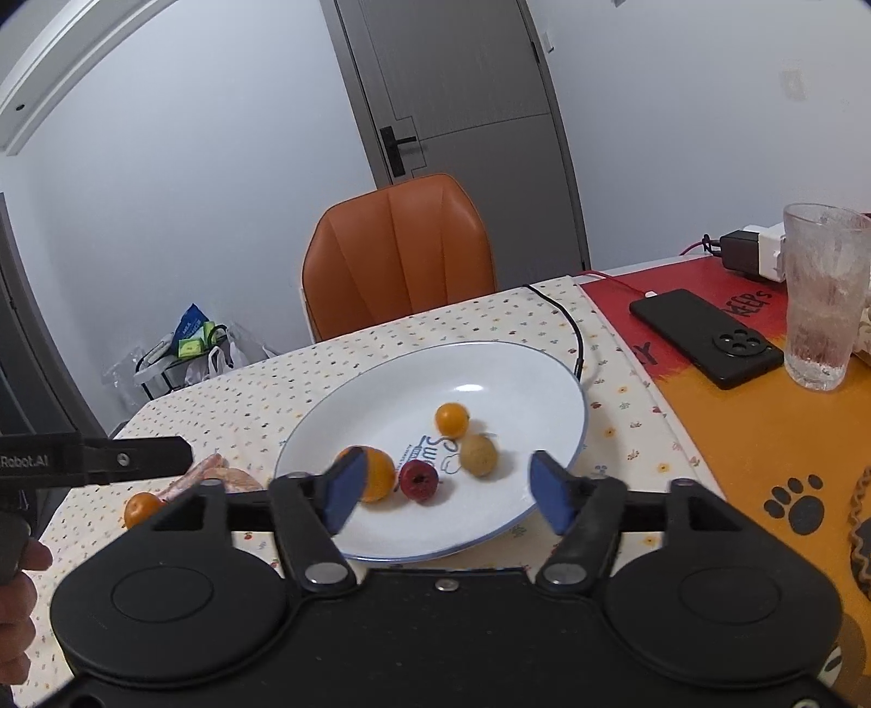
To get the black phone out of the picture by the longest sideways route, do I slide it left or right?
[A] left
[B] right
A
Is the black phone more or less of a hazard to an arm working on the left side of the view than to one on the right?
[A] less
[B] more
A
